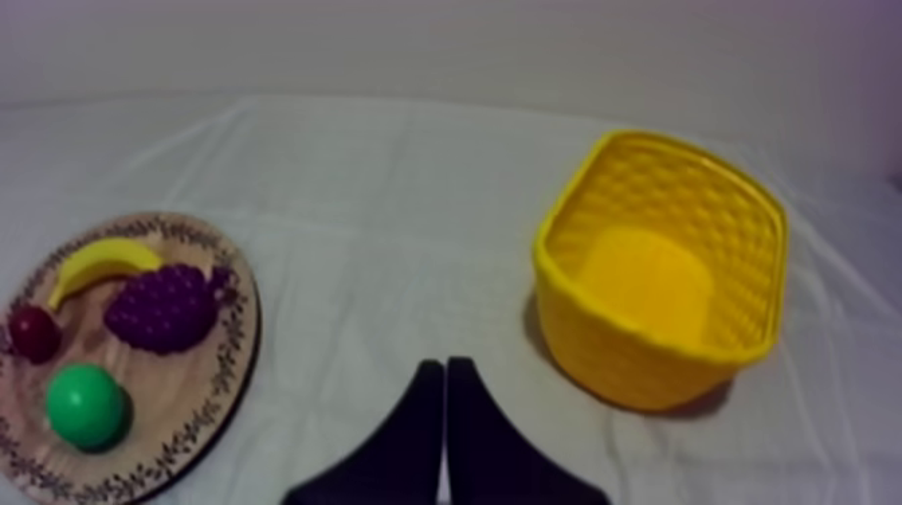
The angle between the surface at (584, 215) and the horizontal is 77°.
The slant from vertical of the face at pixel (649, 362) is 3°.
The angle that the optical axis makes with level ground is 49°.
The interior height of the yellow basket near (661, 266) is 10.2 centimetres.
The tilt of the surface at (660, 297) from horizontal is 1°.
